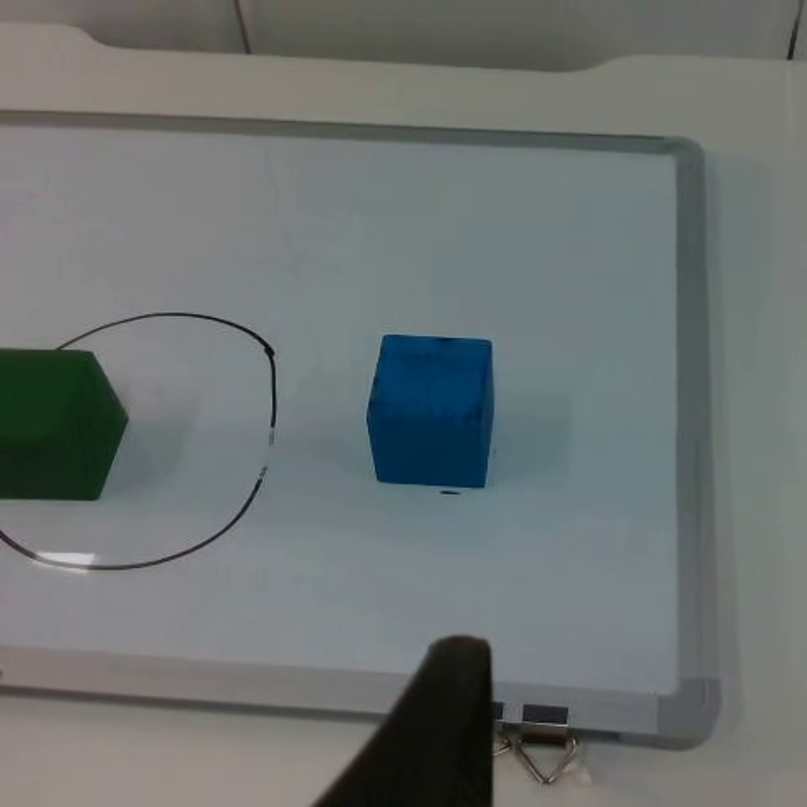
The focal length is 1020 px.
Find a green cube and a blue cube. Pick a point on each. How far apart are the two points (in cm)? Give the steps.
Green cube: at (59, 426), depth ≈ 43.3 cm
Blue cube: at (432, 412), depth ≈ 43.1 cm
Gap across the image ≈ 15.6 cm
Depth gap = 43.3 − 43.1 = 0.2 cm
Total distance = √(gap across the image² + depth gap²) = √(15.6² + 0.2²) = 15.6 cm
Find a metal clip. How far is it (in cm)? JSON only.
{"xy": [542, 740], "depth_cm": 39.4}
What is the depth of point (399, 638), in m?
0.420
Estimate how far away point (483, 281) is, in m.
0.554
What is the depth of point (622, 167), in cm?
61.5
